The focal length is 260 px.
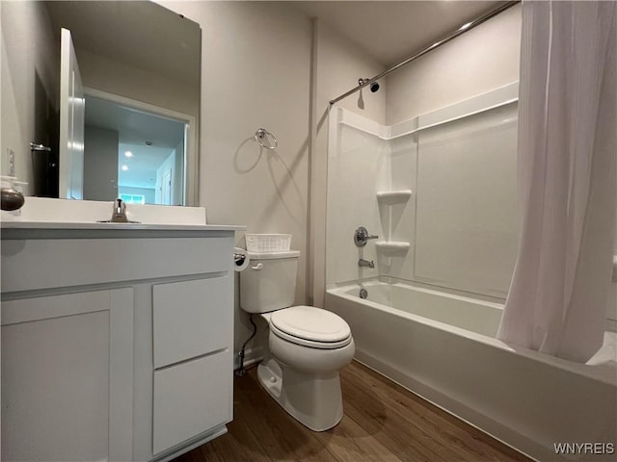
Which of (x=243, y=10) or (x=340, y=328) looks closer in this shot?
(x=340, y=328)

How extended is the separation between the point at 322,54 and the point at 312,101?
0.37 metres

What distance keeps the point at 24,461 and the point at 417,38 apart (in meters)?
2.97

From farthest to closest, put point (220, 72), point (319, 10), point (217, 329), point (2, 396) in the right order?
1. point (319, 10)
2. point (220, 72)
3. point (217, 329)
4. point (2, 396)

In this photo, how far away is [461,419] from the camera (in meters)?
1.19

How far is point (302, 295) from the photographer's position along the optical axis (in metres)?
1.91

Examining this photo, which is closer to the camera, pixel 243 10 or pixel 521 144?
pixel 521 144

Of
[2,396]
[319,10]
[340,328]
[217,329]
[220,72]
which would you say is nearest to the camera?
[2,396]

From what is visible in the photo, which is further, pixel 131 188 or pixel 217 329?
pixel 131 188

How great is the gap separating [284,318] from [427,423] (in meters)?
0.81

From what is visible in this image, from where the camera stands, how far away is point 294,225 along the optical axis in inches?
72.6

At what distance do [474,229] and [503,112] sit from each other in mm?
787

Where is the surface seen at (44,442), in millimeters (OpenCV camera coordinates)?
(-679, 545, 657)

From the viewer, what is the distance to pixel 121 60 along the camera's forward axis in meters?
1.23

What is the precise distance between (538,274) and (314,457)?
1.12 metres

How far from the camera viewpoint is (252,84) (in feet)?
5.31

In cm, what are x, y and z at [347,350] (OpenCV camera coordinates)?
(17, 52, 111)

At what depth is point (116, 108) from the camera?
4.00 feet

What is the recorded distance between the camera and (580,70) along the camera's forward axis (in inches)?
34.2

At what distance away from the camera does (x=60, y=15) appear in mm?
1087

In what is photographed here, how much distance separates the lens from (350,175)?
82.9 inches

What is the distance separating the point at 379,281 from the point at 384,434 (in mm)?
1291

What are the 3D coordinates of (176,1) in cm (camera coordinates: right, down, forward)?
(-70, -122, 136)
